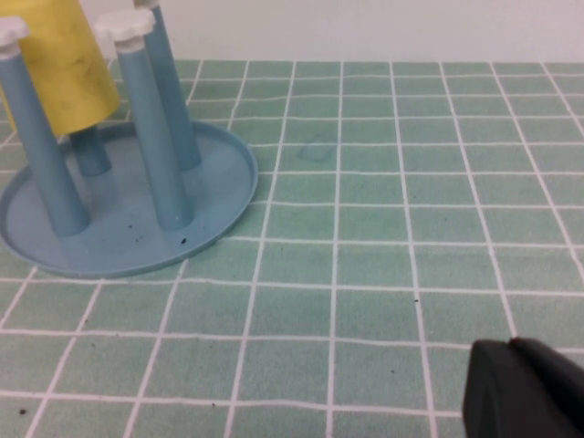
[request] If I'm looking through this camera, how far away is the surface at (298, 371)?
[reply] around 0.265 m
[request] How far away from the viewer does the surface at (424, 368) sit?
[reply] around 0.264 m
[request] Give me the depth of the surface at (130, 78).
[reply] around 0.285 m
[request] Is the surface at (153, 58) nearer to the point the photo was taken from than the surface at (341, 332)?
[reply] no
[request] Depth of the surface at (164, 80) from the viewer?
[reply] around 0.339 m
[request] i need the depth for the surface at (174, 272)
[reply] around 0.318 m
